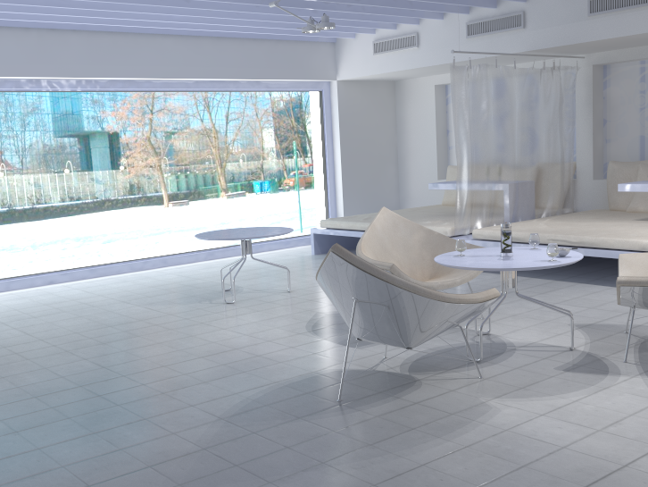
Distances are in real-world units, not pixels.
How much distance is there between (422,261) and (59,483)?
10.5ft

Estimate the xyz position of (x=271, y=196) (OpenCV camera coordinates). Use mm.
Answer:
(-757, -684, 11486)

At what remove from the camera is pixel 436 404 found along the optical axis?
12.0ft

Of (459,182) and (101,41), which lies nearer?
(459,182)

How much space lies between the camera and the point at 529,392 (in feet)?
12.3

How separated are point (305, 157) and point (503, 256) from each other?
756 cm

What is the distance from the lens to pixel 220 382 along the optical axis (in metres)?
4.21

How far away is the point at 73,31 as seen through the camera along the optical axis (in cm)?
771

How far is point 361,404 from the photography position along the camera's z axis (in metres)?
3.72

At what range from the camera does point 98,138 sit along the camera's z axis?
978 centimetres

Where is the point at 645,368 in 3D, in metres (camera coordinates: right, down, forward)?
(1.64, 0.64, 4.04)

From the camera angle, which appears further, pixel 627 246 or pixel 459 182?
pixel 459 182

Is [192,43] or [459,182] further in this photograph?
[192,43]

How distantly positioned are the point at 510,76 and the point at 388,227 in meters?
2.72

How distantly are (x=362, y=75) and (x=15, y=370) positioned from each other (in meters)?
5.97

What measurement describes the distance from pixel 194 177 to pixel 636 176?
559cm

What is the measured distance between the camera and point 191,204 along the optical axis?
1065 cm

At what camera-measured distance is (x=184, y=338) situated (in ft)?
17.2

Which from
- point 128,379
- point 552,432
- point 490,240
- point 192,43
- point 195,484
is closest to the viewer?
point 195,484

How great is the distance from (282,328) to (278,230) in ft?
4.76

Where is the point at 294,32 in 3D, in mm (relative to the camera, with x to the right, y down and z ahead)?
(-335, -2354, 8907)

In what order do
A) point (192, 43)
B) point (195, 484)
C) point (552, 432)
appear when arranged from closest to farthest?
point (195, 484) → point (552, 432) → point (192, 43)

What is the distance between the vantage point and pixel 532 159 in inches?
308
